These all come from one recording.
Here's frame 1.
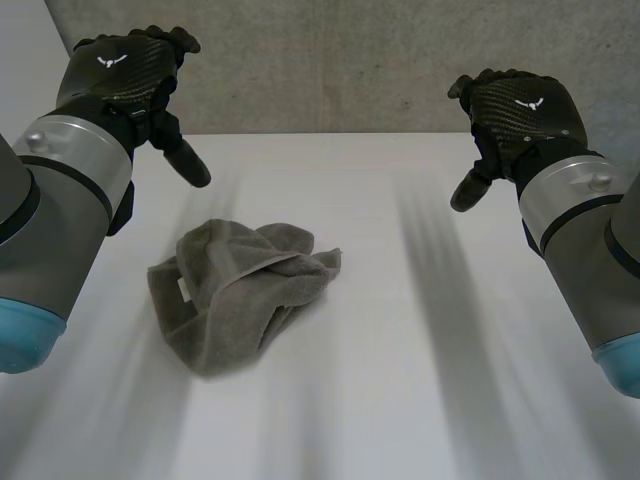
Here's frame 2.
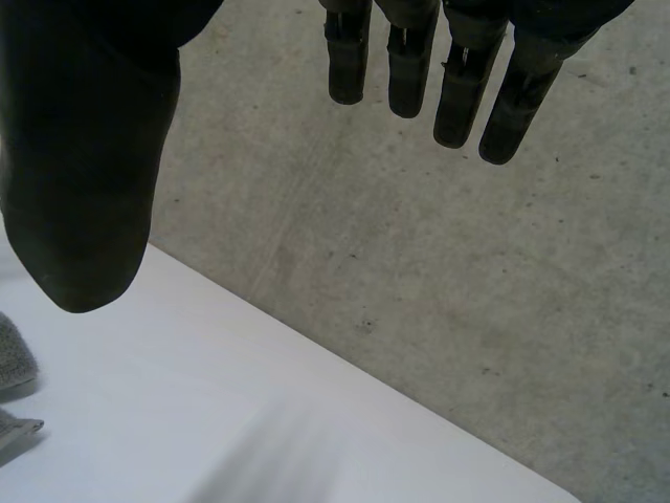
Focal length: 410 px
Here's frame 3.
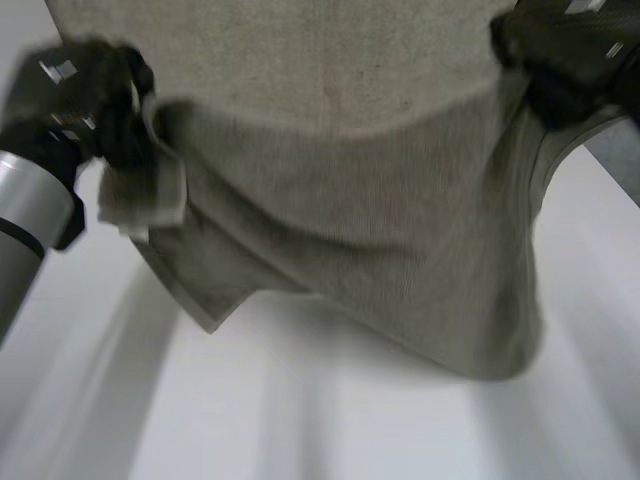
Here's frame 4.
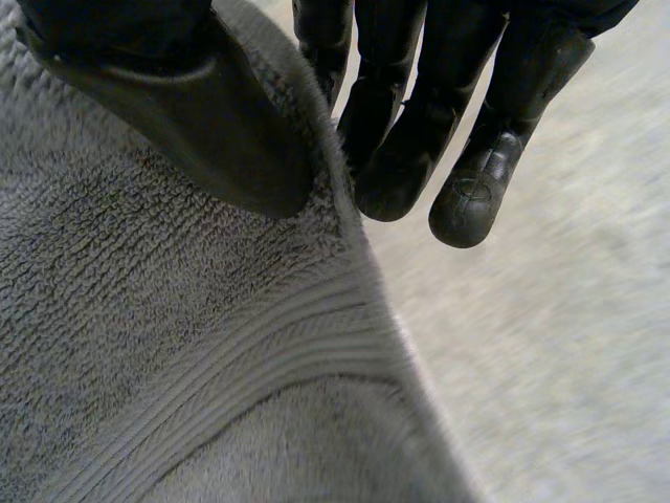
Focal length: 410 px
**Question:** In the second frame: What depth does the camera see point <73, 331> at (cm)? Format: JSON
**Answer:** {"result_cm": 47}

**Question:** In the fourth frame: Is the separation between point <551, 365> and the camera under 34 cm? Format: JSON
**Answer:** {"result": false}

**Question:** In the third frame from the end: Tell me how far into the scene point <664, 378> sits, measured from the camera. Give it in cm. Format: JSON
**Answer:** {"result_cm": 60}

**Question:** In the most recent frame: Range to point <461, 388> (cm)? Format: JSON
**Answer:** {"result_cm": 66}

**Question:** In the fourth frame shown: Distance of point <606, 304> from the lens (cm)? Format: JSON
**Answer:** {"result_cm": 60}

